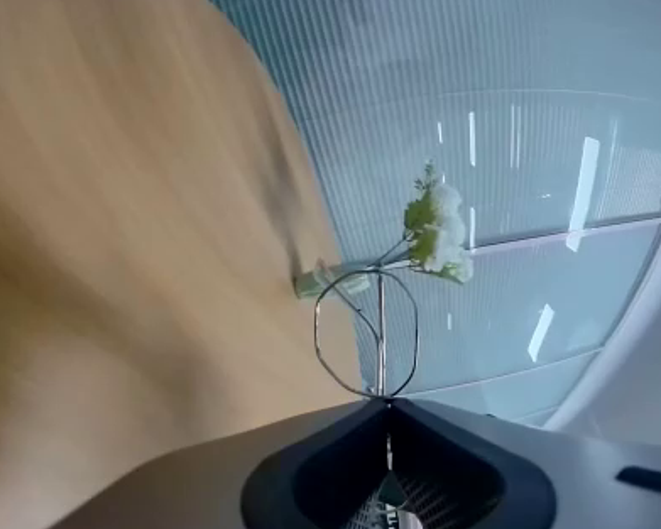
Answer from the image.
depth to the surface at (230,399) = 22.3 centimetres
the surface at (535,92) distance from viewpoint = 52.3 centimetres
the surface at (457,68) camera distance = 54.7 centimetres
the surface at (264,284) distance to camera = 34.4 centimetres
